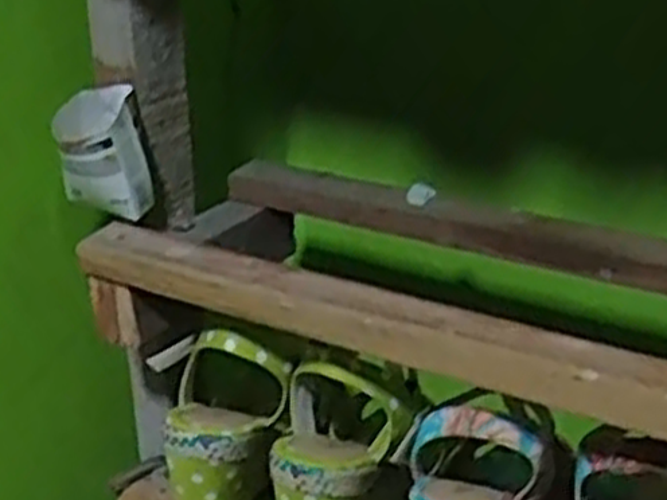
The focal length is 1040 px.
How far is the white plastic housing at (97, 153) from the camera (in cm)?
68.6
